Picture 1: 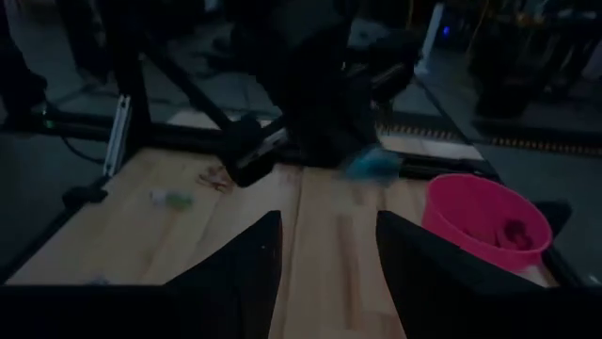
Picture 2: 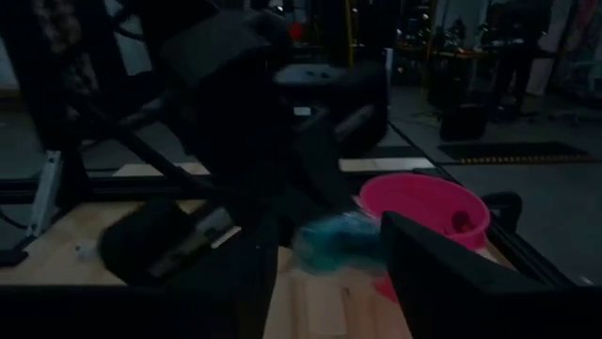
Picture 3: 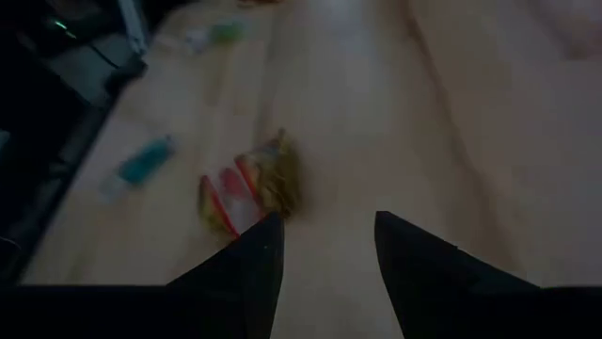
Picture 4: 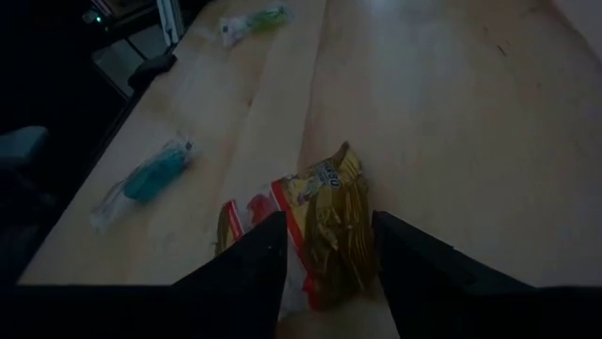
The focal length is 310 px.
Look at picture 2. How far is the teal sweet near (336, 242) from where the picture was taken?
That's 5.1 inches.

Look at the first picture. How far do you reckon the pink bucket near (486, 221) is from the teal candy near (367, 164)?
Around 13.1 inches.

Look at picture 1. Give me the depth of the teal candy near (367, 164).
It's 8.3 inches away.

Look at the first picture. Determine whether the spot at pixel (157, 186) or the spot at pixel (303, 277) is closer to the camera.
That's the spot at pixel (303, 277).

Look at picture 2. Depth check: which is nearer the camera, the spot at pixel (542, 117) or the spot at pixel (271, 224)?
The spot at pixel (271, 224) is closest.

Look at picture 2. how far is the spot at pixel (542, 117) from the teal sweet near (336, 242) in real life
Around 215.4 inches.

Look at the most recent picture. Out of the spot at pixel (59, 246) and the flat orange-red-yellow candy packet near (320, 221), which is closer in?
The flat orange-red-yellow candy packet near (320, 221) is nearer the lens.

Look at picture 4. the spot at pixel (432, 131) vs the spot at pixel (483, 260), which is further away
the spot at pixel (432, 131)

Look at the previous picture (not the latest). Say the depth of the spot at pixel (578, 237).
Looks like 5.1 inches.

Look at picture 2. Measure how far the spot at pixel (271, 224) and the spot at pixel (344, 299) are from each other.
Estimated: 12.7 inches.

